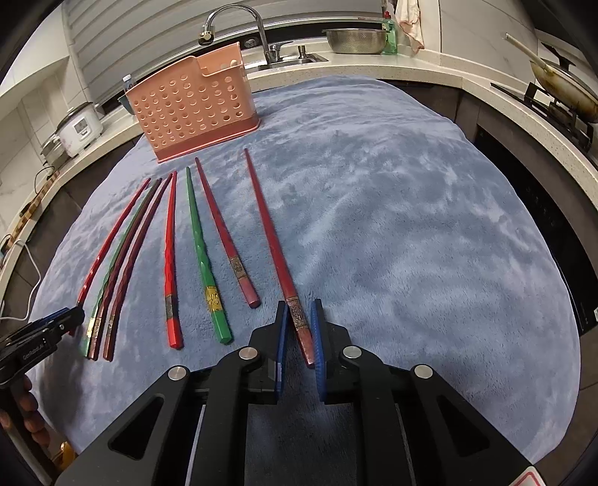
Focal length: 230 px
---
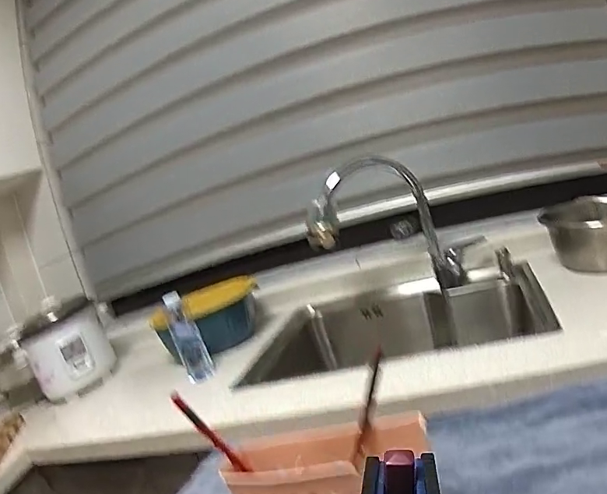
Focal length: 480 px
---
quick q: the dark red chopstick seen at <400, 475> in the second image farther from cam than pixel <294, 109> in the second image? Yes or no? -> No.
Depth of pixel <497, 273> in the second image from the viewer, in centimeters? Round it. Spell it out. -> One hundred two centimetres.
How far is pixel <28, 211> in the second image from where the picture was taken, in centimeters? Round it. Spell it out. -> One hundred forty-nine centimetres.
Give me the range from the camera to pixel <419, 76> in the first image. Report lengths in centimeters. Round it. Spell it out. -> Forty-two centimetres.
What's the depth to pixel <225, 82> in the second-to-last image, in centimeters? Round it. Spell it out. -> Twenty-four centimetres.
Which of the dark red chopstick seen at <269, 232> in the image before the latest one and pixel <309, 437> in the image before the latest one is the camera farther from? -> The dark red chopstick seen at <269, 232> in the image before the latest one.
